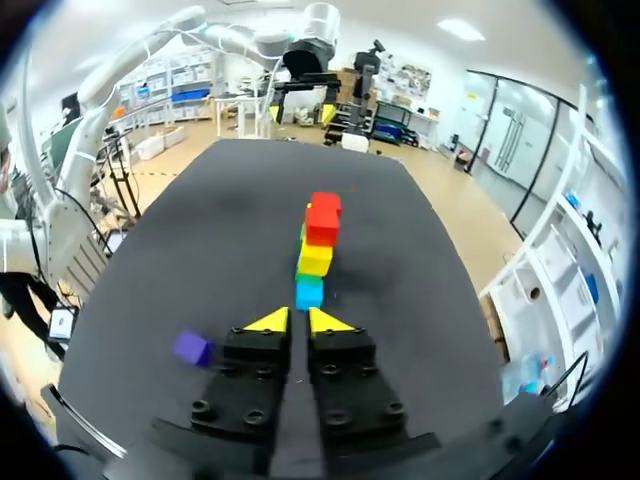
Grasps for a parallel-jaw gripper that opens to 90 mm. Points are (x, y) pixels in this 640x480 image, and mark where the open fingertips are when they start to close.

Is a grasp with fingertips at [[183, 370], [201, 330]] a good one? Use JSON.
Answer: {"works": true}

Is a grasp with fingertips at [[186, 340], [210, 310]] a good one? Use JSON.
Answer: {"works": false, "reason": "finger_hits_object"}

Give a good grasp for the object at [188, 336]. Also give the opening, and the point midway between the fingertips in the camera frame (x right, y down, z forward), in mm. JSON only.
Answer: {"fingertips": [[192, 372], [207, 337]], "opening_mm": 48, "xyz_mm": [-120, 137, 187]}

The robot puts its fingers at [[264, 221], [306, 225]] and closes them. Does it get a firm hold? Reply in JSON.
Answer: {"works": false, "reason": "finger_hits_object"}

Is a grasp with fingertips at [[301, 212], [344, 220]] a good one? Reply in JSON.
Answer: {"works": true}

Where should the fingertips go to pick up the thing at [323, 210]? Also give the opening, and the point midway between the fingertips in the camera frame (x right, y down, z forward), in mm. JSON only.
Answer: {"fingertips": [[296, 227], [345, 236]], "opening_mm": 56, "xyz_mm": [16, -1, 237]}

